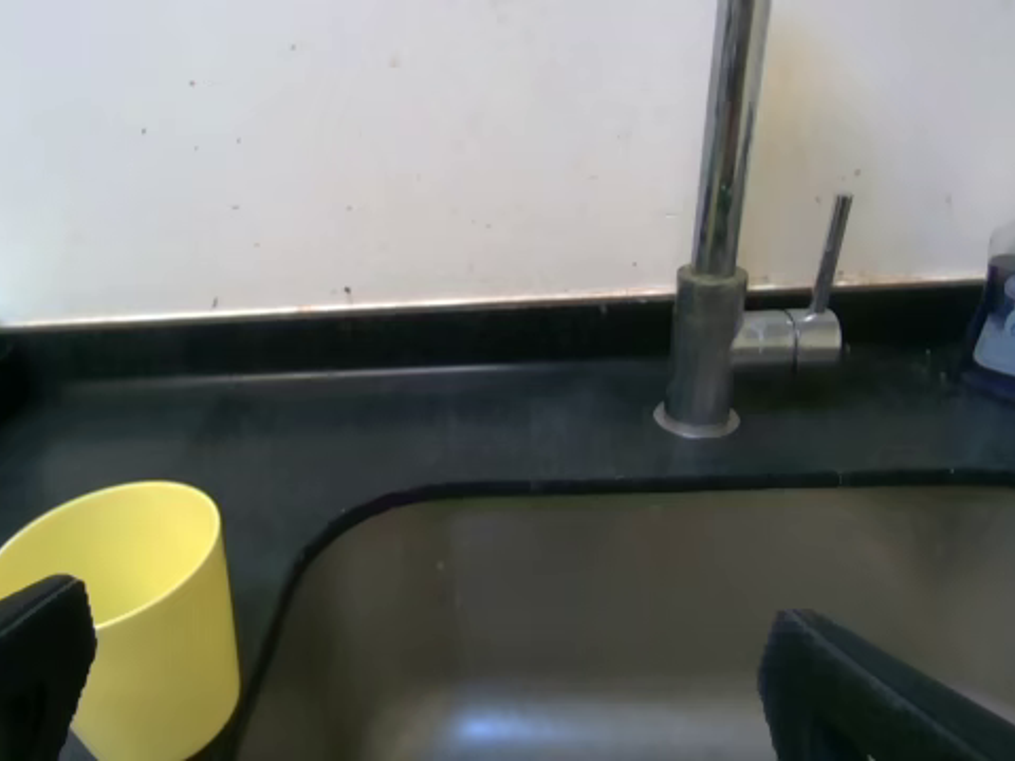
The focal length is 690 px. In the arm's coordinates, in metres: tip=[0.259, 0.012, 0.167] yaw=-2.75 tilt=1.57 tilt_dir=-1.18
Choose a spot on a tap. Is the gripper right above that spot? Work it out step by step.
Tap: pixel (726, 233)
Spot straight below the gripper: below the image
Offset right in the image ≈ 0.150 m
Offset up in the image ≈ 0.295 m
Image right, in the arm's axes = (cos(yaw), sin(yaw)) = (cos(-2.75), sin(-2.75)) = (-0.924, -0.382)
Image up, in the arm's axes = (-sin(yaw), cos(yaw)) = (0.382, -0.924)
Move = offset right × image right + offset up × image up = 0.150 × (-0.924, -0.382) + 0.295 × (0.382, -0.924) = (-0.026, -0.330) m
Goal = tip + move = (0.259, 0.012) + (-0.026, -0.330) = (0.233, -0.318) m
Distance to move = √((-0.026)² + (-0.330)²) = 0.331 m
Lined up (within 0.02 m)? 0.331 ≥ 0.02, so no
